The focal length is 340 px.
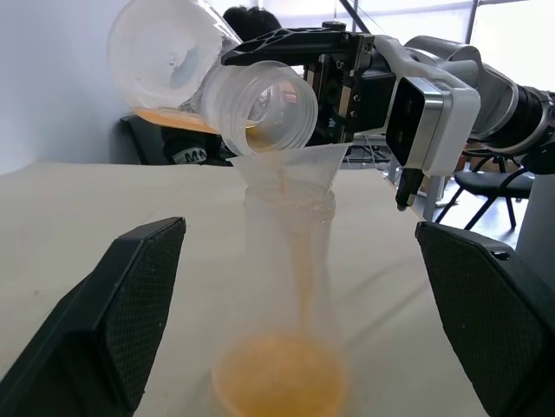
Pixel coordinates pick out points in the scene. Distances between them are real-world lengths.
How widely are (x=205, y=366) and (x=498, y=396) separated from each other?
201mm

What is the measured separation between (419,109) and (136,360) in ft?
0.49

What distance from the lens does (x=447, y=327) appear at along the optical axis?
0.295 feet

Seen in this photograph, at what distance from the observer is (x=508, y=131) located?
0.952ft

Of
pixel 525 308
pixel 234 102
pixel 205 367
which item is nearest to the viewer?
pixel 525 308

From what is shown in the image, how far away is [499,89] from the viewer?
271 millimetres

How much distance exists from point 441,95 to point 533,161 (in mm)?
231

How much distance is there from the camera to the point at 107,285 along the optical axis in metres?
0.06

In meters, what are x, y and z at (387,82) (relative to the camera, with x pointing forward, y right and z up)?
(0.175, 0.057, 0.065)

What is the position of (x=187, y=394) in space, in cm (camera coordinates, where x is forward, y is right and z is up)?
(21.1, -5.5, -11.5)

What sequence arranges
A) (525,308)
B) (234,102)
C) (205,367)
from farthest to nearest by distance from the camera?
(205,367)
(234,102)
(525,308)

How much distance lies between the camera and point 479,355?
7.1 centimetres

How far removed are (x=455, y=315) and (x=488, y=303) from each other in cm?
1.4

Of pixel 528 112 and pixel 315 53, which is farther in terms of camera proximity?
pixel 528 112

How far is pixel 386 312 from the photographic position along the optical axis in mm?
301

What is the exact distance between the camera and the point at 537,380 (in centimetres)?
6.1

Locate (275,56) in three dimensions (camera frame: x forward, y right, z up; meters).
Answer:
(0.165, 0.000, 0.074)

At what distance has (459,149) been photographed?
16.1 centimetres

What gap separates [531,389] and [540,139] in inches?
12.34

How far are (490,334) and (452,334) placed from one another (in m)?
0.02

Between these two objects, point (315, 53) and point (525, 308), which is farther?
point (315, 53)

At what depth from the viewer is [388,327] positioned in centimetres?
28.2

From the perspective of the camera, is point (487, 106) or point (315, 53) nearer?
point (315, 53)
